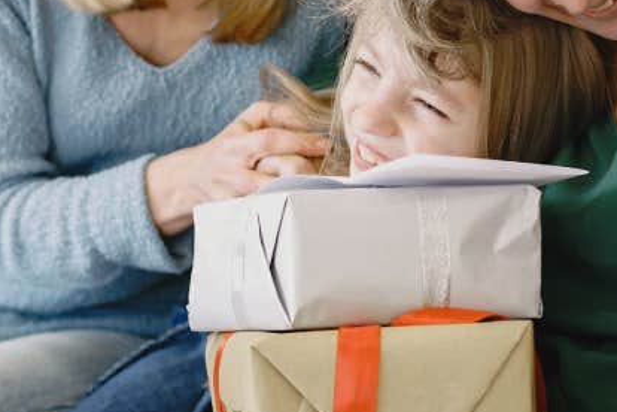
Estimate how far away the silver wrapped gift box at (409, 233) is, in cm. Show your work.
Edge pixels: (192, 253), (541, 233)
Real size ≈ 30.7 cm
Size in pixels = √((541 − 192)² + (253 − 233)²) = 350 px
Focal length ≈ 1720 px
Distance = focal length × real size ÷ size in pixels = 1720 × 30.7 ÷ 350 = 150.9 cm
